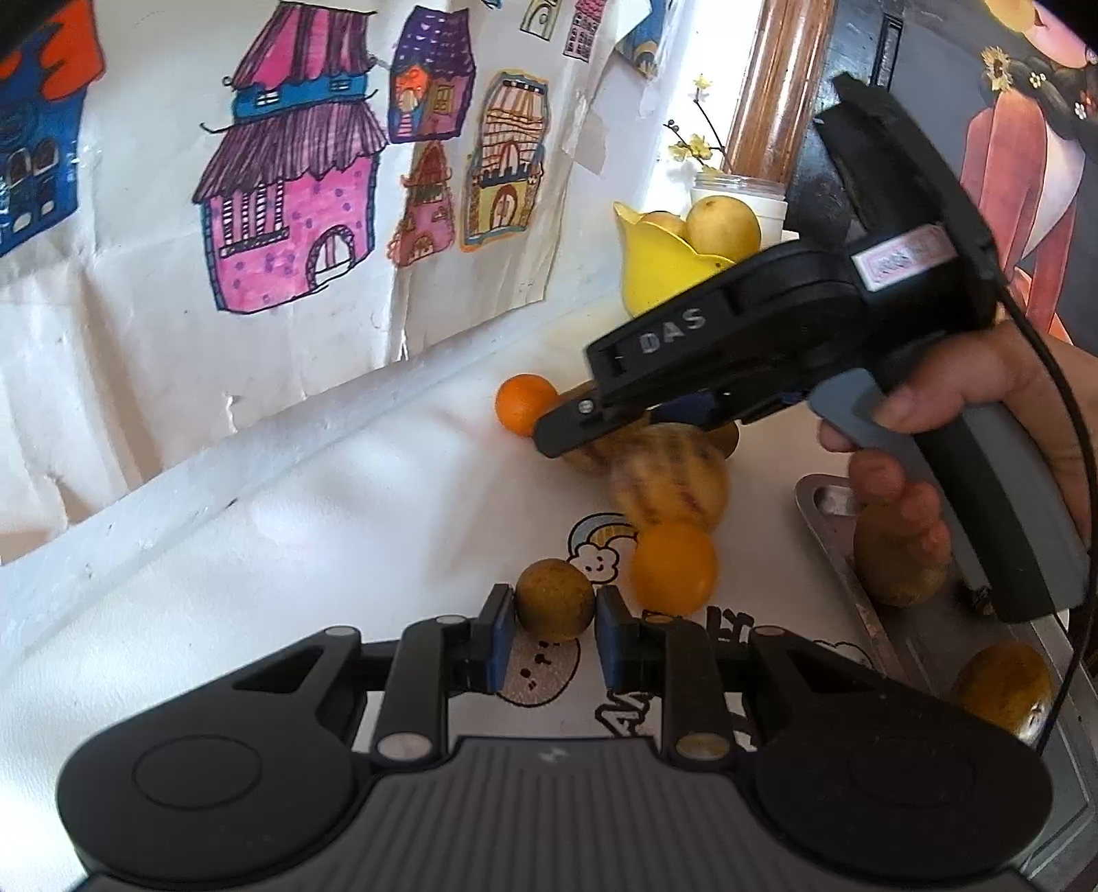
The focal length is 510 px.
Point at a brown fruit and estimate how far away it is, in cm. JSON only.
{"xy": [554, 595], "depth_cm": 14.0}
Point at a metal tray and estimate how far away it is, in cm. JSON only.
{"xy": [920, 646], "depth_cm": 19.3}
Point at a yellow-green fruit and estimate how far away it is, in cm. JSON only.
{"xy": [672, 475], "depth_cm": 19.3}
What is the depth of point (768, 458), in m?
0.304
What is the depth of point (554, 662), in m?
0.160
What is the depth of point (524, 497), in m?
0.223
